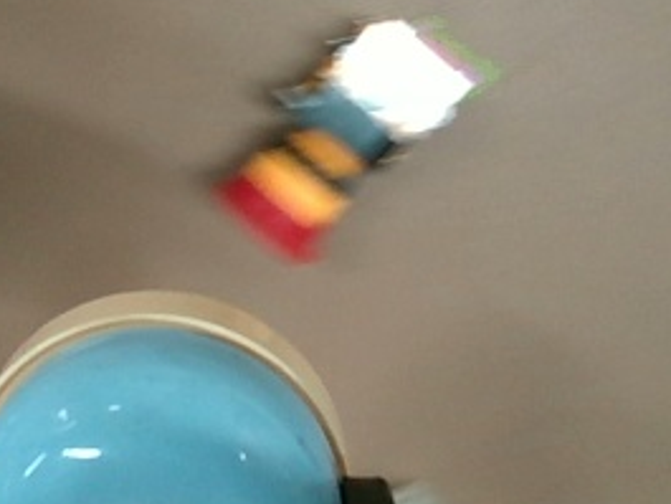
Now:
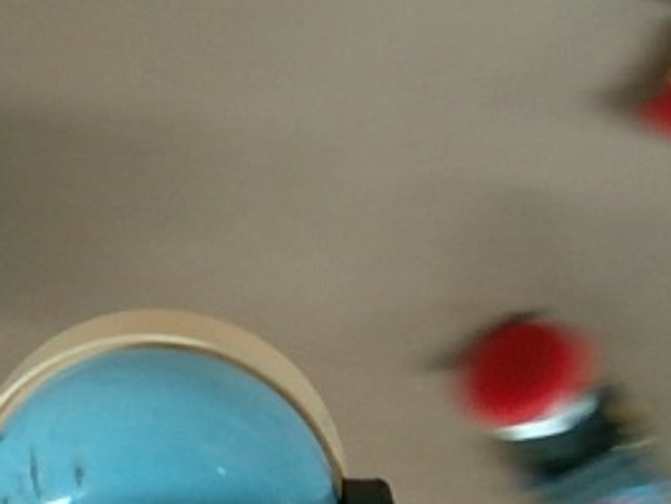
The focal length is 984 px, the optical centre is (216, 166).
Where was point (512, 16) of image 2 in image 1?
[133, 86]
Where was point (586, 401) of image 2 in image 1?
hidden
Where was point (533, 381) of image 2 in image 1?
hidden
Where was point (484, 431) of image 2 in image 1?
hidden
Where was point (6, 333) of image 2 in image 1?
out of view
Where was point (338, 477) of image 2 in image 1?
on the gripper
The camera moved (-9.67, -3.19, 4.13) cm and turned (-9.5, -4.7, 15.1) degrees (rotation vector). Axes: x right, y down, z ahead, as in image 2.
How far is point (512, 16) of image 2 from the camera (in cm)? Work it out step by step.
Same point in image 1: (133, 86)
Lens distortion: small
With the camera's turn undone = (133, 86) rotated by (9.5, 4.7, -15.1) degrees = (172, -65)
Shift in x = 172 - 512 = -340 px
Pixels from centre = 172 - 216 = -44 px
Depth = (focal length * move right - pixels from centre * move ahead) / shift = (984 * (-9.67) - (-44) * 4.13) / (-340) = (-9515.28 - (-181.72)) / (-340) = -9333.56 / (-340) = 27.5 cm
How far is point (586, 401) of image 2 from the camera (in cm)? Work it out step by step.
Same point in image 1: hidden, so can't triangulate
Depth by eye: about 28.8 cm
